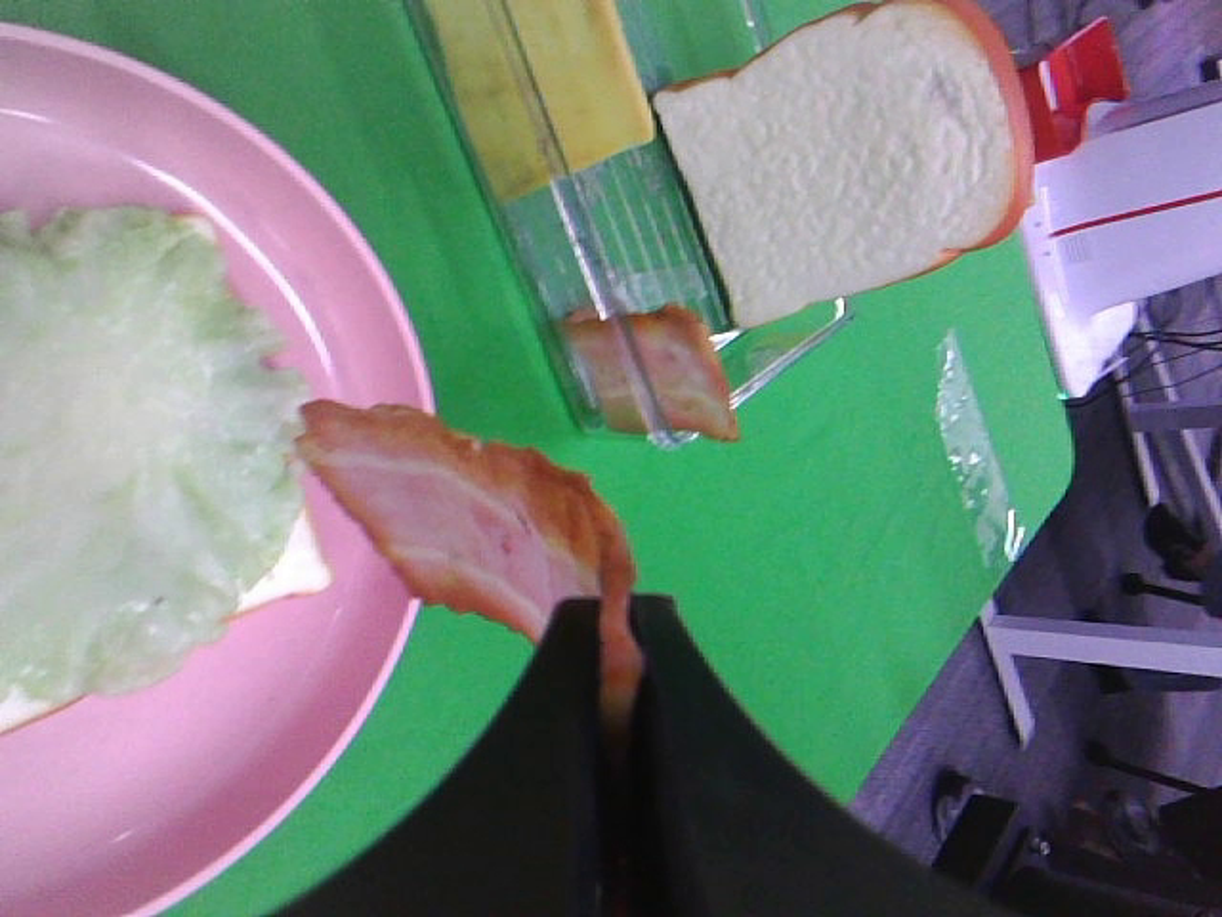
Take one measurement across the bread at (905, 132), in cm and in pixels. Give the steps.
Actual span ≈ 12.9 cm
Opposite edges: (698, 210), (1020, 89)
Span in pixels = sqrt((1020 - 698)^2 + (210 - 89)^2) = 344 px
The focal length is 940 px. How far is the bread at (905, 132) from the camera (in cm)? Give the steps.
Depth = focal length * actual span / span in pixels = 940 * 12.9 / 344 = 35.2 cm
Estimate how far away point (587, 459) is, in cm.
36.3
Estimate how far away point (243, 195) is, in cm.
26.3
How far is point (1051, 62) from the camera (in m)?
1.63
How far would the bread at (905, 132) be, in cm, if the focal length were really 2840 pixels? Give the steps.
Depth = focal length * actual span / span in pixels = 2840 * 12.9 / 344 = 106.5 cm
